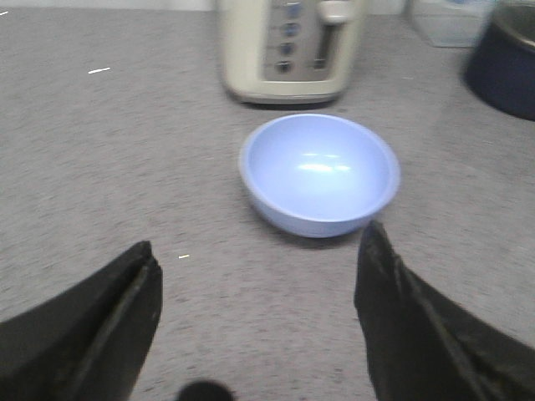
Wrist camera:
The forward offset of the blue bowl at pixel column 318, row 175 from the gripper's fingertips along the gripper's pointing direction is 28.4 centimetres.
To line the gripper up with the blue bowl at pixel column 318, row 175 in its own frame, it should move 5.4 centimetres to the right and 6.2 centimetres down.
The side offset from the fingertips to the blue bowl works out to 5.4 centimetres to the right.
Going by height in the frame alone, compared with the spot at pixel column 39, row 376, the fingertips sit higher.
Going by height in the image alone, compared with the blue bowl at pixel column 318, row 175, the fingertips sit lower.
